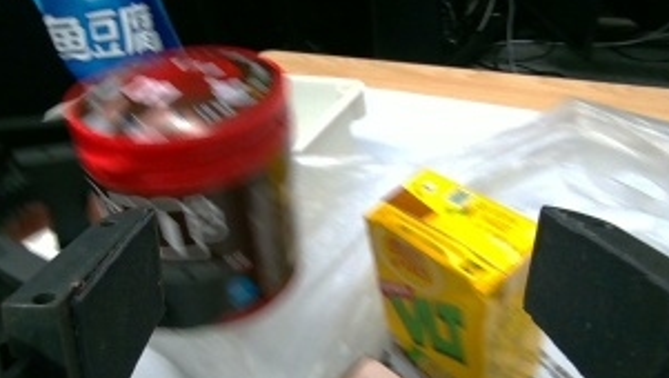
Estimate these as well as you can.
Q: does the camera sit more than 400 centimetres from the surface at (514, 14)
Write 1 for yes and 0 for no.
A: 0
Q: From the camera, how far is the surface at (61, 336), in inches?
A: Depth: 2.4 inches.
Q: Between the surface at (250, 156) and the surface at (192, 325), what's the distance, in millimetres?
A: Around 56 millimetres.
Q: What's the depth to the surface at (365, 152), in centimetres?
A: Estimated at 43.7 centimetres.
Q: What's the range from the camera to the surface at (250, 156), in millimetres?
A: It's roughly 127 millimetres from the lens.
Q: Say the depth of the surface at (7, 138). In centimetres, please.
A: The surface at (7, 138) sits about 18.0 centimetres away.
